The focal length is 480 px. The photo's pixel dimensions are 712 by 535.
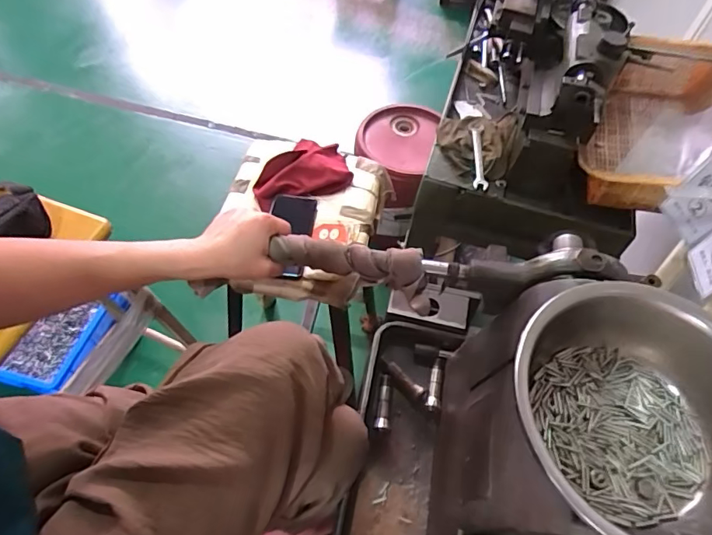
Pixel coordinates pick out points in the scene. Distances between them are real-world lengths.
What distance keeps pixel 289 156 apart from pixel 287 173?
0.034 meters

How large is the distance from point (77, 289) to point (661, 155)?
1.005 meters

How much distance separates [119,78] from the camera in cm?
205.0

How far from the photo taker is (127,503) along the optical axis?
364 mm

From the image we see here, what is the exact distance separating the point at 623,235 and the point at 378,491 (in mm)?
580

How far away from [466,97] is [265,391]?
0.856 meters

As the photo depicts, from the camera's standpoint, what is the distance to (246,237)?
485mm

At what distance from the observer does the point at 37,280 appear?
39.1cm

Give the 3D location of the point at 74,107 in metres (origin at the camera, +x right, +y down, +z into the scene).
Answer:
(-1.121, -0.635, 1.921)

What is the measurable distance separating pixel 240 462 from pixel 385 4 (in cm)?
262.1

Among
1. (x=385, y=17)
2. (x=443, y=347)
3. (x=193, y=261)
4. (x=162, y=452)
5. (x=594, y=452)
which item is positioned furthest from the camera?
(x=385, y=17)

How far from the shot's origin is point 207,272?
1.539 ft

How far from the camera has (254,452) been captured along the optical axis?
0.395 m

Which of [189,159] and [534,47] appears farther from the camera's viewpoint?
[189,159]

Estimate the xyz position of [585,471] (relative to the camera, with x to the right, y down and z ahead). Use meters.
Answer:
(0.160, 0.142, 0.337)

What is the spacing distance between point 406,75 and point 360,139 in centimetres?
113.3

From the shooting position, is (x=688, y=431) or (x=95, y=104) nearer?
(x=688, y=431)

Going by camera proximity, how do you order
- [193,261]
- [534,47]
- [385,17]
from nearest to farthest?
[193,261]
[534,47]
[385,17]

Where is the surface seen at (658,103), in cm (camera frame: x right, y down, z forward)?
(63.2, -34.1, 100.8)

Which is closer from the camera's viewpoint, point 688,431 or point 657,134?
point 688,431

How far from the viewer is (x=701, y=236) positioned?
1.800 ft

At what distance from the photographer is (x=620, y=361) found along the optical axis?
38.5 cm

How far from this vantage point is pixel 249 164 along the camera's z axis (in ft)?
2.868
